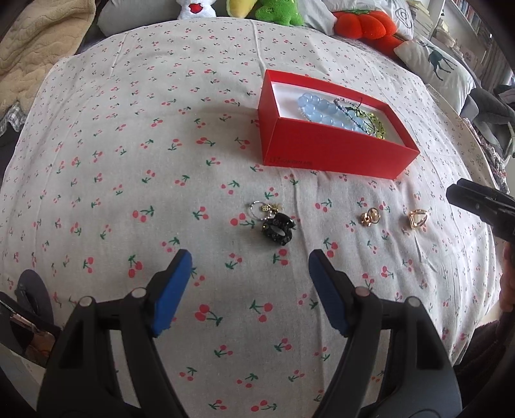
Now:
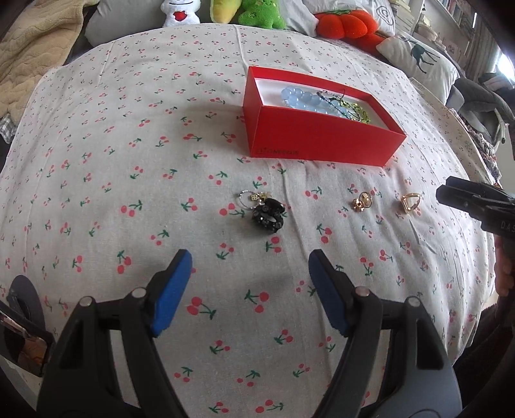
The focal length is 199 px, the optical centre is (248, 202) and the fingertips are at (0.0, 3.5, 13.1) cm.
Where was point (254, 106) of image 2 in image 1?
[269, 111]
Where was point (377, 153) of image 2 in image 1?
[389, 167]
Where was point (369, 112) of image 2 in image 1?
[385, 122]
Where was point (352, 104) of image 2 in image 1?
[369, 113]
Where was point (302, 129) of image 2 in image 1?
[317, 142]
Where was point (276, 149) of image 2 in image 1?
[290, 159]
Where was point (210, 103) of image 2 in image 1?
[224, 104]
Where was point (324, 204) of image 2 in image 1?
[333, 217]
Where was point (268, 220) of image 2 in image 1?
[277, 233]
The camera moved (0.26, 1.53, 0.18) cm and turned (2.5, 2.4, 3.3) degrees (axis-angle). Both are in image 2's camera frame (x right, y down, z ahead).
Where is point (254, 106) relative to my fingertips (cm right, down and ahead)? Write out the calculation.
Match in image 1: (269, 111)
Lens distortion: too large to triangulate
Depth ≈ 16.3 cm
Right of the camera ≈ 0.5 cm
Down from the camera ≈ -8.6 cm
From the fingertips = (right, down, depth) - fingertips = (0.5, -8.6, 16.3) - (0.0, 3.5, 13.1) = (0.5, -12.1, 3.2) cm
Would the fingertips close on that exact spot? no
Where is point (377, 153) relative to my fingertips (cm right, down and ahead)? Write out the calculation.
Match in image 1: (389, 167)
Lens distortion: noticeable, but triangulation still works here
Without the rotation = (389, 167) rotated by (-2.5, -2.4, -3.3) degrees = (374, 169)
Parallax in y = 169 - 153 = 16 px
Pixels from centre = 169 - 202 = -33 px
Depth = (focal length · move down - pixels from centre · move ahead) / parallax = (199 · 1.53 - (-33) · 0.18) / 16 = (304.47 - (-5.94)) / 16 = 310.41 / 16 = 19.4 cm
Right of the camera ≈ 15.3 cm
Down from the camera ≈ -5.8 cm
From the fingertips = (right, down, depth) - fingertips = (15.3, -5.8, 19.4) - (0.0, 3.5, 13.1) = (15.3, -9.3, 6.3) cm
Would the fingertips close on that exact spot? no
